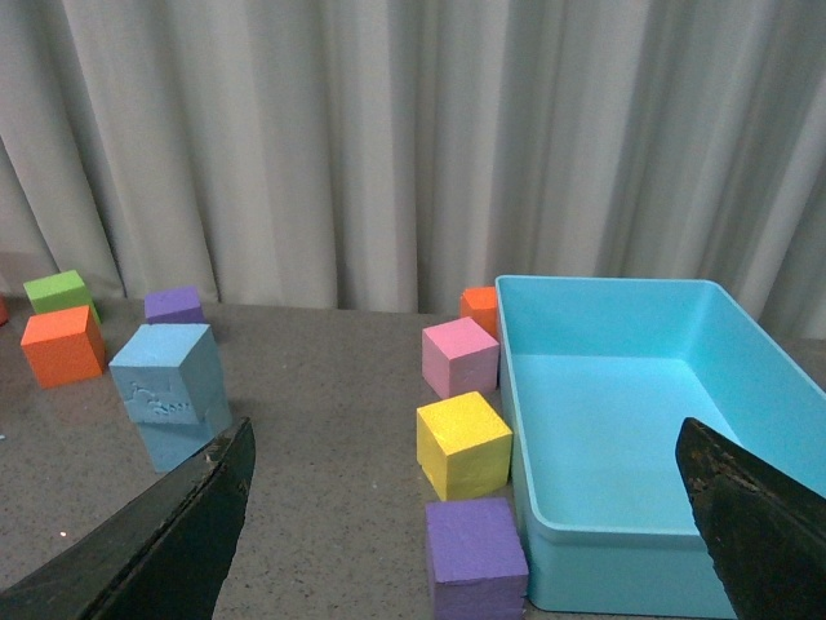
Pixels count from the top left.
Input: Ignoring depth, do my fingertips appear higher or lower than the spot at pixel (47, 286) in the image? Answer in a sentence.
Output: The fingertips are lower in the image.
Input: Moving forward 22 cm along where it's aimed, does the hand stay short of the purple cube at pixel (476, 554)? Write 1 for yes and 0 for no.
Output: 0
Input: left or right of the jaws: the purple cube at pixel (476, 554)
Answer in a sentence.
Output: Relative to the end effector, the purple cube at pixel (476, 554) falls on the right.
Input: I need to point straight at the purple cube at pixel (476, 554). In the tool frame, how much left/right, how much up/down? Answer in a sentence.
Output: To center the purple cube at pixel (476, 554) on the tool axis, the gripper moves 3.1 cm to the right and 22.2 cm down.
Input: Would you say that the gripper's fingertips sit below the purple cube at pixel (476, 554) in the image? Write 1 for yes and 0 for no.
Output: 0.
